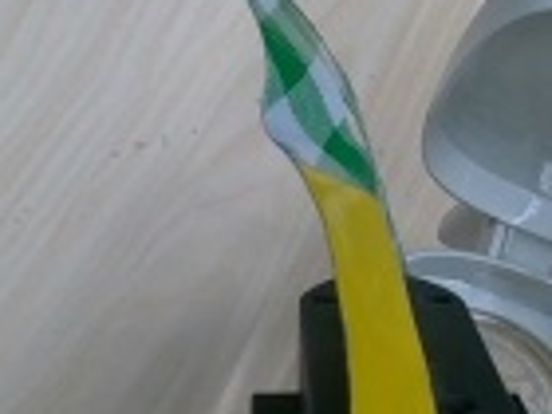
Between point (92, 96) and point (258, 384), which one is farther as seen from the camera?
point (92, 96)

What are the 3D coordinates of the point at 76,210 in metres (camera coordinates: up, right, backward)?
(-0.002, -0.067, -0.292)

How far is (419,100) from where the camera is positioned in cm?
31.7

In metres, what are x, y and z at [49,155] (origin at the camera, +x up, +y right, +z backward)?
(0.017, -0.077, -0.298)

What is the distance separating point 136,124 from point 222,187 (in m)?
0.038

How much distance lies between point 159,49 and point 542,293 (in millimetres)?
177

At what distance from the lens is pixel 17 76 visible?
1.006 ft

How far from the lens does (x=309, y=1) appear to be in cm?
32.6

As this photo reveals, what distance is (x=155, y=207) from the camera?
29.5 cm

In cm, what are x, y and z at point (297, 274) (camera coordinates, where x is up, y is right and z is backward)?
(-2.3, 0.7, -29.1)

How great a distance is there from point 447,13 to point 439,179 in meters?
0.162

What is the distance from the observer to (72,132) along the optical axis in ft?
0.989

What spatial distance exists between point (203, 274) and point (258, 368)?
0.037 metres

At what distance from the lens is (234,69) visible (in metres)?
0.315

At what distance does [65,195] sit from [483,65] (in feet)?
0.584

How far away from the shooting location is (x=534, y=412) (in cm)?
20.4

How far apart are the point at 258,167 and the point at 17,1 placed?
105mm

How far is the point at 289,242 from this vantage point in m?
0.294

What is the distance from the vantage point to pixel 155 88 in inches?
12.18
